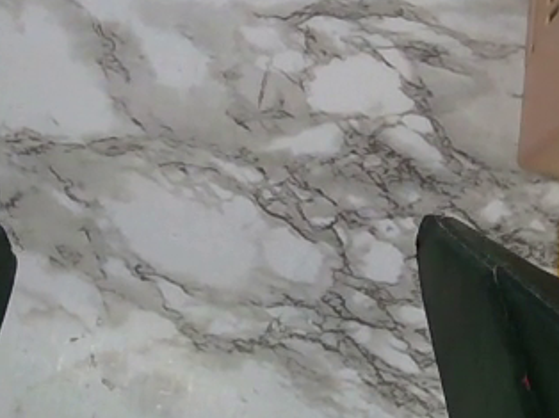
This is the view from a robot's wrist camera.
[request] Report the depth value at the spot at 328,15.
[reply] 0.397 m
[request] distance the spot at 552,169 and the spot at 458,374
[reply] 0.273 m
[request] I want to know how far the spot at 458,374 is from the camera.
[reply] 0.130 m
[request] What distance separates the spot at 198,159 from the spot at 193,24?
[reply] 0.082 m
